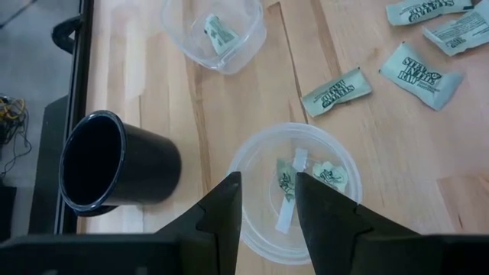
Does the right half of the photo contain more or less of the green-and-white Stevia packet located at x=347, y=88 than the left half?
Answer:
more
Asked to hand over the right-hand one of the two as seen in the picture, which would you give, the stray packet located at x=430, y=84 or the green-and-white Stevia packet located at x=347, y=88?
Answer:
the stray packet
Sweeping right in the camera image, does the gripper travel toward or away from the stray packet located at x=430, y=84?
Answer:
toward
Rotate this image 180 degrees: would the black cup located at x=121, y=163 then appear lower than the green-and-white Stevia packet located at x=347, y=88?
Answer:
no
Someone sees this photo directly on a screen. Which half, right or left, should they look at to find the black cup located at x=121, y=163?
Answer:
left
